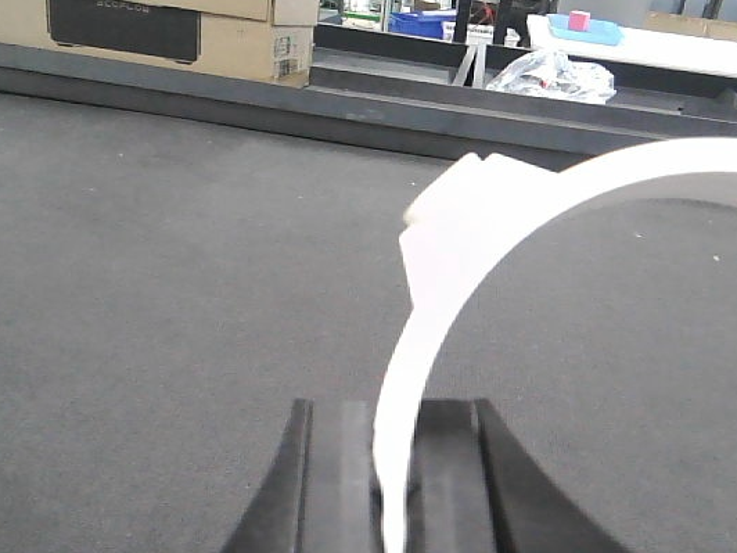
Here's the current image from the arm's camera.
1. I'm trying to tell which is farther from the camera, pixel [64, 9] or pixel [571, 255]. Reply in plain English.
Pixel [64, 9] is farther.
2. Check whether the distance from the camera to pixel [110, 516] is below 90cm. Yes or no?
yes
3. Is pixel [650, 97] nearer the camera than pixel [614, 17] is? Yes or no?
yes
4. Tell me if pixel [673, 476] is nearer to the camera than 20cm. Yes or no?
no
